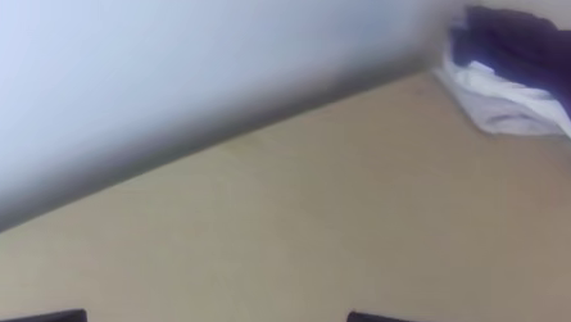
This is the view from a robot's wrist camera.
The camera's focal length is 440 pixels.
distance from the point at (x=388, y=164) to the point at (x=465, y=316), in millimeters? around 210 mm
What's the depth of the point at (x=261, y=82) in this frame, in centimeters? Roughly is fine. around 78 cm
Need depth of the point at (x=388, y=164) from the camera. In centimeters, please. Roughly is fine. around 52 cm
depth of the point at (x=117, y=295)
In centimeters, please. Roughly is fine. around 36 cm
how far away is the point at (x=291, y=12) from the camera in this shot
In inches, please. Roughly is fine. around 29 in
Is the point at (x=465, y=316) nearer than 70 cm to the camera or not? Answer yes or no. yes
